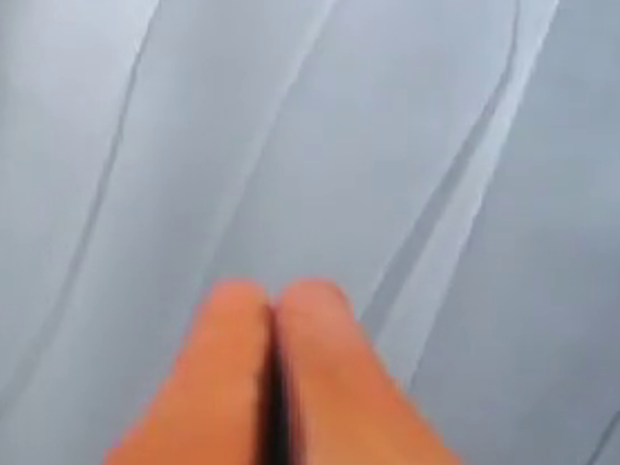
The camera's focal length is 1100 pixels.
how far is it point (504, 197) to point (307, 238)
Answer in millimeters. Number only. 130
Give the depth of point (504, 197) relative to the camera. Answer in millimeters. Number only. 723
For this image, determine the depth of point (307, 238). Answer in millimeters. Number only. 725
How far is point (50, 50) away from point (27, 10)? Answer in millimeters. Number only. 30
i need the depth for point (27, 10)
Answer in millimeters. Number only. 700
